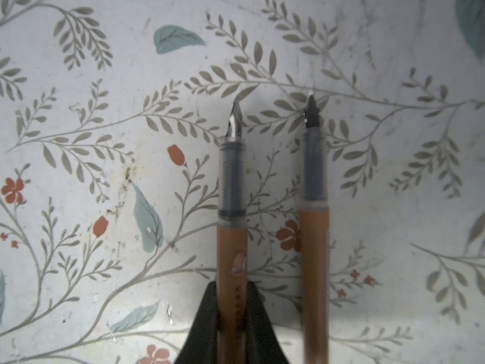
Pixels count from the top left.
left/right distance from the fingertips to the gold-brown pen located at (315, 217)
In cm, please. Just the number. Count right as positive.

3.1

